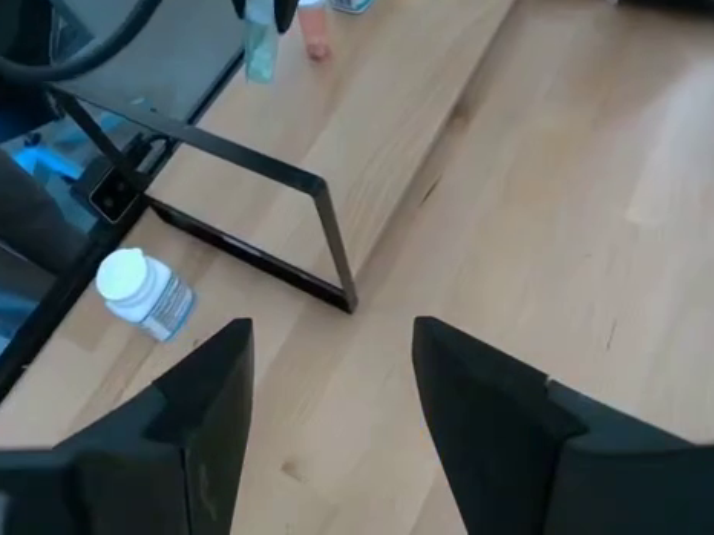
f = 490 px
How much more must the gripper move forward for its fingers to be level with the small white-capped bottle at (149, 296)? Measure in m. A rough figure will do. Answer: 0.23 m
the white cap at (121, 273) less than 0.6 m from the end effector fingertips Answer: yep
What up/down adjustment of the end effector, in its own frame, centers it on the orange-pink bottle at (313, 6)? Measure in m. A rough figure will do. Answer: 0.11 m up
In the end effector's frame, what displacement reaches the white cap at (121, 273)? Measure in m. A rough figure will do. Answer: 0.14 m left, then 0.08 m down, then 0.23 m forward
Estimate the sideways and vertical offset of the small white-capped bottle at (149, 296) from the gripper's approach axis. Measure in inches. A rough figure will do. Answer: 5 in left, then 4 in down
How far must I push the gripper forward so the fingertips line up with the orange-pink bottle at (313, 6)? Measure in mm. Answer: 363 mm
